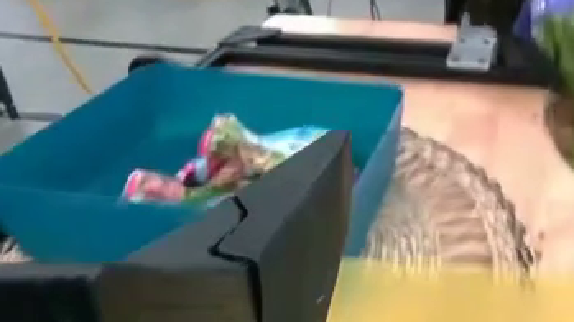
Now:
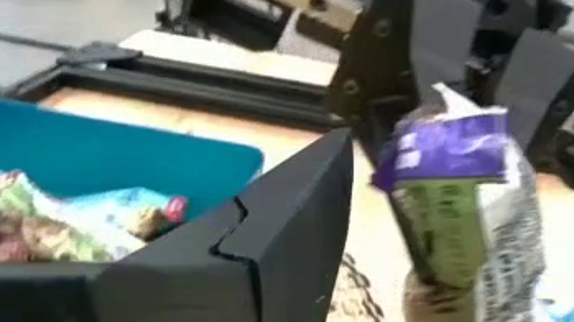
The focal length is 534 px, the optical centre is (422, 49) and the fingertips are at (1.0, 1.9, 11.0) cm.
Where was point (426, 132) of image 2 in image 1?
out of view
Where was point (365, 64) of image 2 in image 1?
out of view
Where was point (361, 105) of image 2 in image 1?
[493, 9]
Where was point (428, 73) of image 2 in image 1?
out of view
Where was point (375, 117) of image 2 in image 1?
[506, 15]
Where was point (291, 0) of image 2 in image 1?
out of view
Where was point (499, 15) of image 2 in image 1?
out of view
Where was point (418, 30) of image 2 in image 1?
out of view
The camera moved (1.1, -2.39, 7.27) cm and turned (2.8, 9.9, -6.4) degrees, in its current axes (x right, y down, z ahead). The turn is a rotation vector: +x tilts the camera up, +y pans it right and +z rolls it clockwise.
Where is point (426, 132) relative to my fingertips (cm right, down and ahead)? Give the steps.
In image 1: out of view, so can't triangulate
Estimated depth ~ 10.3 cm
Right of the camera = (x - centre x) * depth / focal length = (426 - 422) * 10.3 / 534 = 0.1 cm
Down from the camera = (y - centre y) * depth / focal length = (132 - 49) * 10.3 / 534 = 1.6 cm
Offset = (right, down, depth) - fingertips = (0.1, 1.6, 10.3) - (1.0, 1.9, 11.0) = (-0.9, -0.3, -0.7) cm
If I closed now, would that point be between the fingertips? yes
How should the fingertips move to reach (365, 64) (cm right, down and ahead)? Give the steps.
In image 1: out of view, so can't triangulate
Estimated depth ~ 16.4 cm
Right of the camera = (x - centre x) * depth / focal length = (365 - 422) * 16.4 / 534 = -1.8 cm
Down from the camera = (y - centre y) * depth / focal length = (64 - 49) * 16.4 / 534 = 0.5 cm
Offset = (right, down, depth) - fingertips = (-1.8, 0.5, 16.4) - (1.0, 1.9, 11.0) = (-2.8, -1.4, 5.4) cm
If I closed now, would that point be between the fingertips? no
